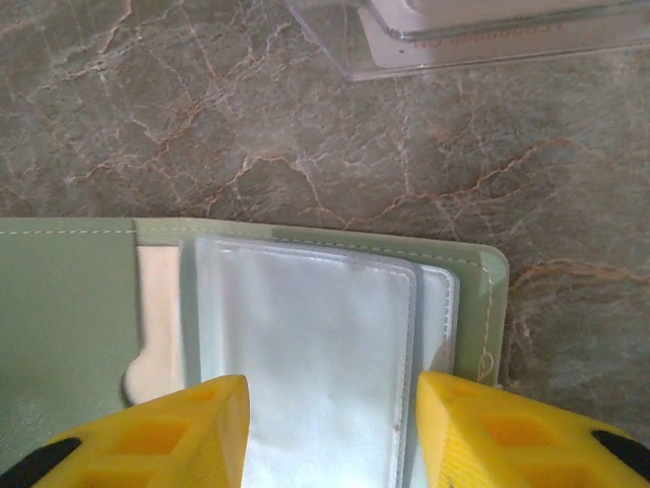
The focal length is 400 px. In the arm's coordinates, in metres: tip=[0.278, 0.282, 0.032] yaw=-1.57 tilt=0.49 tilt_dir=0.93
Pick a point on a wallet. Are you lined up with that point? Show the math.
Wallet: at (317, 312)
Going straight down, the gripper lands at: (344, 372)
Gap right in the picture ≈ -0.007 m
Gap up in the picture ≈ 0.015 m
Picture right, in the arm's axes = (cos(yaw), sin(yaw)) = (cos(-1.57), sin(-1.57)) = (0.001, -1.000)
Picture up, in the arm's axes = (-sin(yaw), cos(yaw)) = (1.000, 0.001)
Move = gap right × picture right + gap up × picture up = -0.007 × (0.001, -1.000) + 0.015 × (1.000, 0.001) = (0.015, 0.007) m
New position = tip + move = (0.278, 0.282) + (0.015, 0.007) = (0.293, 0.289) m
Distance to move = √(0.015² + 0.007²) = 0.017 m
Lined up (within 0.02 m)? 0.017 < 0.02, so yes
